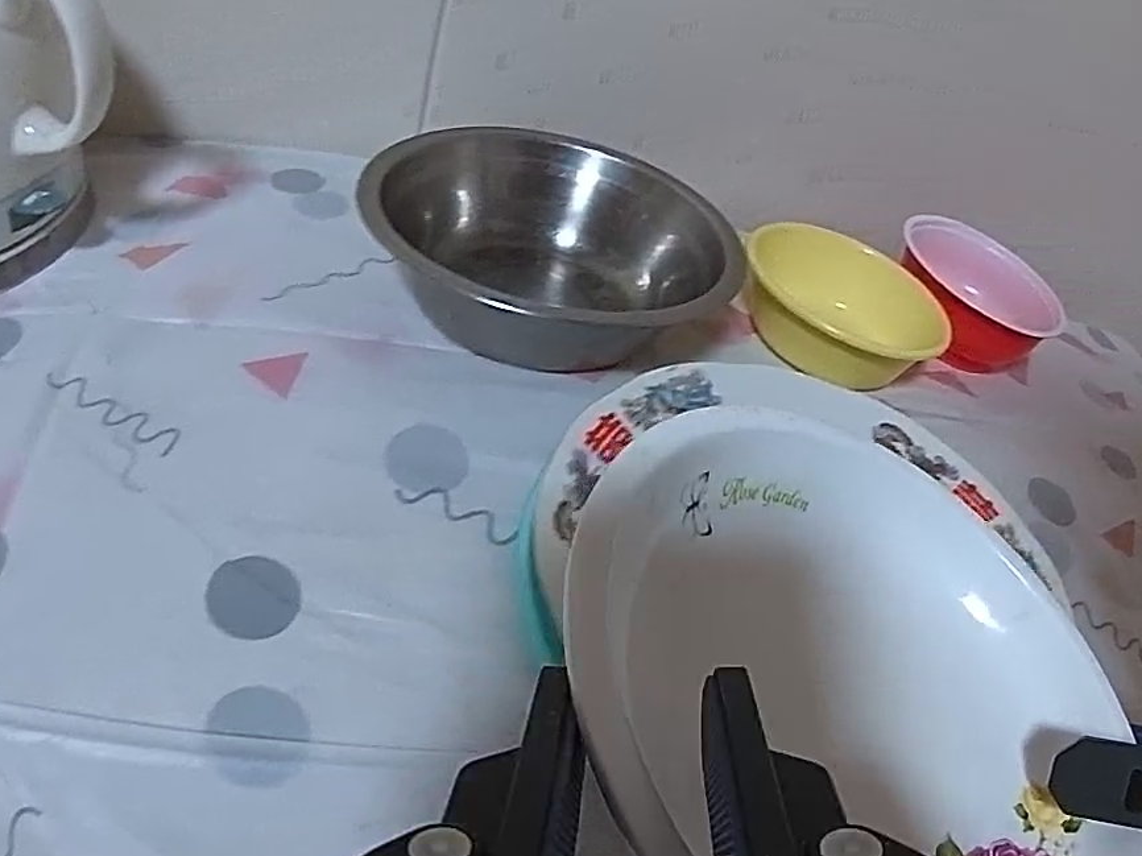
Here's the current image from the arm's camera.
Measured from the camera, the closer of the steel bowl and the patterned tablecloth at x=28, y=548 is the patterned tablecloth.
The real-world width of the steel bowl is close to 162 mm.
